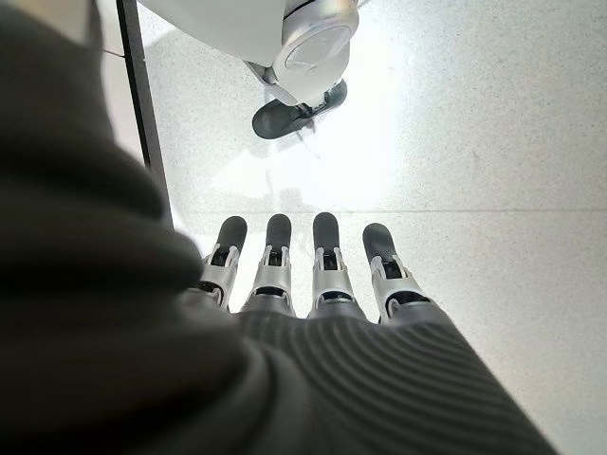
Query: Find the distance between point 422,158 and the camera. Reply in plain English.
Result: I'd estimate 53 cm.
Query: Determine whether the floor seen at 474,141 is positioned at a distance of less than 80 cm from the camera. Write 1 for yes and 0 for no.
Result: 1
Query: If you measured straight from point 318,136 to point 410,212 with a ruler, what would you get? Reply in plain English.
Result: I get 24 cm.
